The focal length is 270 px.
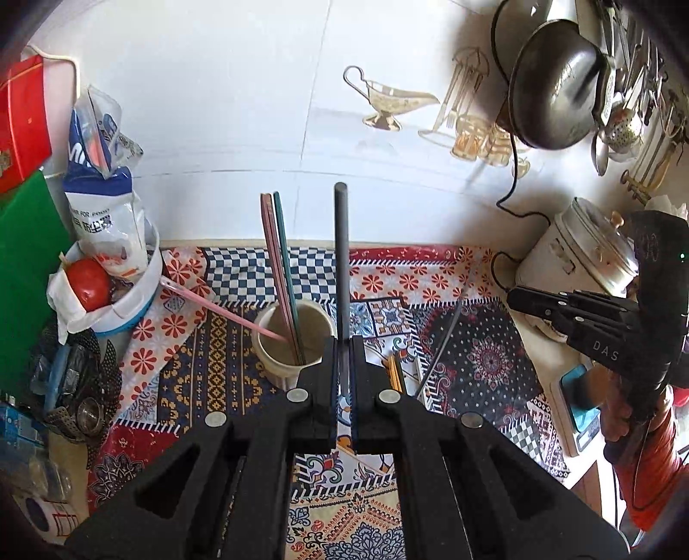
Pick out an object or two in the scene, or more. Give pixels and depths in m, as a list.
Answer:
- dark chopstick (340, 259): 0.131 m
- white cup (293, 340): 0.298 m

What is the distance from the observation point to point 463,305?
0.477m

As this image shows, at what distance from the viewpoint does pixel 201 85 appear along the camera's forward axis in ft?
0.707

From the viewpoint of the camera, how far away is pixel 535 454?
0.287 metres

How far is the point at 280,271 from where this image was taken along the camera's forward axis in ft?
0.910

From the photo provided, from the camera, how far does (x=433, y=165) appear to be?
1.190ft

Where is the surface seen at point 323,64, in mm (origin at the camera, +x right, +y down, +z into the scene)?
(-25, -243, 231)

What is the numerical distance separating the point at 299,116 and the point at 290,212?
152mm

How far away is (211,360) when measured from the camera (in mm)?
314

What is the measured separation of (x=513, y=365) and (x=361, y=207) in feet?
1.315

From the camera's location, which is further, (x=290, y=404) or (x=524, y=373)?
(x=524, y=373)

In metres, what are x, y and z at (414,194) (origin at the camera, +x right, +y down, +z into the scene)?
(0.111, -0.133, 0.402)

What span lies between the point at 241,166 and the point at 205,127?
77 millimetres

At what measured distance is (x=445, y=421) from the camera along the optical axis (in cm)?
6.8

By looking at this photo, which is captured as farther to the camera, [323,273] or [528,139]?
[323,273]

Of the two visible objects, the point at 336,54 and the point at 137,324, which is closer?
the point at 336,54

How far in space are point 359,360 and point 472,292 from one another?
1.576 ft

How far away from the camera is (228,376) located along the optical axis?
1.008ft
